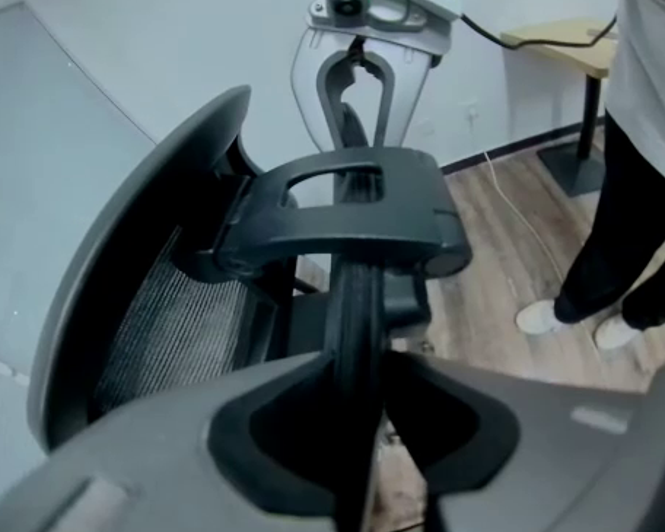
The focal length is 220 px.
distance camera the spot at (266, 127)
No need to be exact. I'd estimate 108 cm.
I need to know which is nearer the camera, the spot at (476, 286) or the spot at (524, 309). The spot at (524, 309) is the nearer one.
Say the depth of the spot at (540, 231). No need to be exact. Roughly 84 cm.
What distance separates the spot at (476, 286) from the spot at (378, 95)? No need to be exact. Roughly 110 cm.
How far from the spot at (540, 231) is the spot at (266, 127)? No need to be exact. About 159 cm.
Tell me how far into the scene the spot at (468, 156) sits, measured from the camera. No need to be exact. Depth: 119 cm.
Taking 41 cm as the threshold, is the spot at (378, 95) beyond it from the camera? yes
